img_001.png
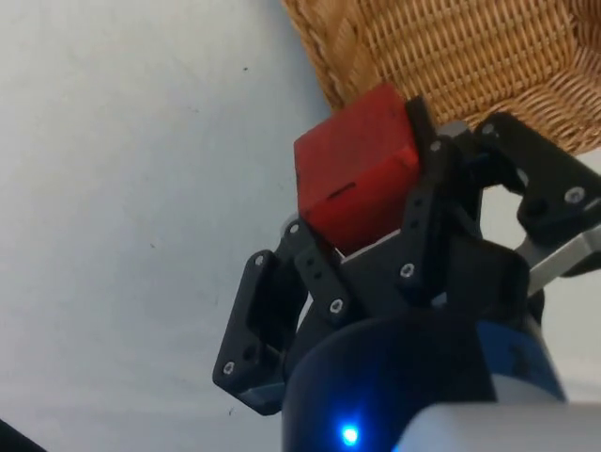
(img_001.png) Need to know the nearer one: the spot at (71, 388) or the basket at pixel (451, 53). Closer: the basket at pixel (451, 53)
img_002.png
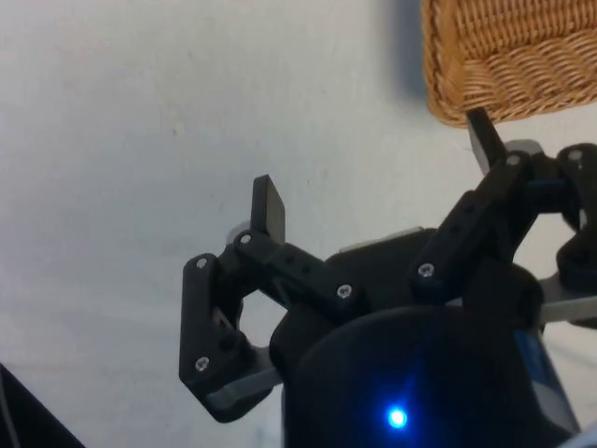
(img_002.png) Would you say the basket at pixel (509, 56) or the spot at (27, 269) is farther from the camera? The spot at (27, 269) is the farther one.
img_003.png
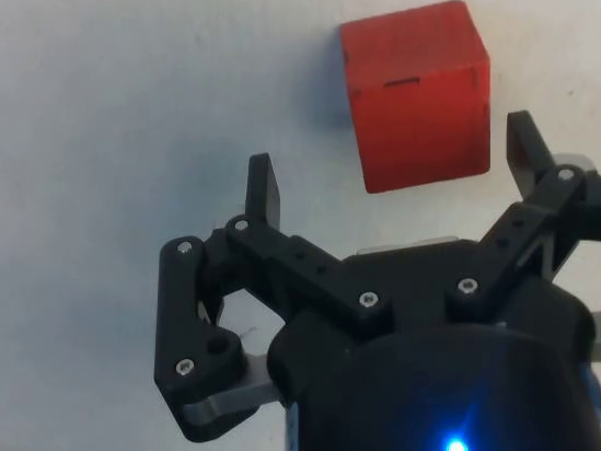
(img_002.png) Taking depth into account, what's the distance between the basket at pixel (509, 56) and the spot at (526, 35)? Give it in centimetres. It's about 1.9 cm.
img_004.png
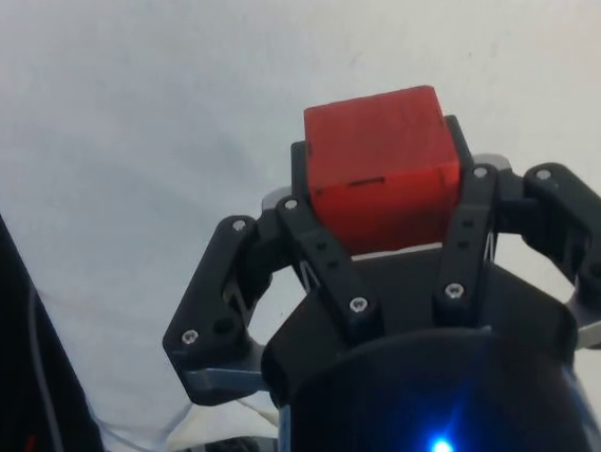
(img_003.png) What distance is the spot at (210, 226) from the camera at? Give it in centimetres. Depth: 34.4 cm.
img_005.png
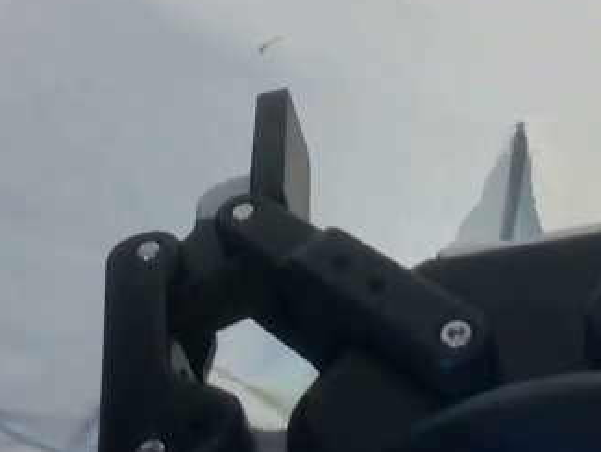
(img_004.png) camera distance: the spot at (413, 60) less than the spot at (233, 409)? yes
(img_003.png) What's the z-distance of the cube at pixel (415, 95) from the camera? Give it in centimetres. It's 23.4 cm away.
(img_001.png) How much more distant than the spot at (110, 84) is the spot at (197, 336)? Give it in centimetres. It's 16.8 cm deeper.
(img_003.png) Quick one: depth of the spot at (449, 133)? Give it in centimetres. Roughly 24.5 cm.
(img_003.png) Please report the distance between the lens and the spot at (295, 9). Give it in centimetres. Estimated at 26.6 cm.
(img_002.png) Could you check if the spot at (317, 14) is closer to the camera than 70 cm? yes
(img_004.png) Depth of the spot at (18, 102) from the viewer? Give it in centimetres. About 49.8 cm from the camera.
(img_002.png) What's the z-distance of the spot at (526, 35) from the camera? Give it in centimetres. It's roughly 42.8 cm from the lens.
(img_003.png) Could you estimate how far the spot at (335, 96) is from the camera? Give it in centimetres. 29.3 cm or so.
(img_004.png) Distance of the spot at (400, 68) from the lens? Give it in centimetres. Its depth is about 47.2 cm.
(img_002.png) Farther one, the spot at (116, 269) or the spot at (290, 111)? The spot at (116, 269) is more distant.
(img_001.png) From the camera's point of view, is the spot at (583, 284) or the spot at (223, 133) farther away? The spot at (583, 284), it's more distant.
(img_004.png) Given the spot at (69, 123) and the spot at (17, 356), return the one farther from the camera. That would be the spot at (17, 356).
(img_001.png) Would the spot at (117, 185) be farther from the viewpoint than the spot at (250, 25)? yes
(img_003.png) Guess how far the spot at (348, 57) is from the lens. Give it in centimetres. Roughly 24.8 cm.
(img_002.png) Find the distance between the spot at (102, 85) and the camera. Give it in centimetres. Somewhere near 43.6 cm.
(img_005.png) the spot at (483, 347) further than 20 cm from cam no
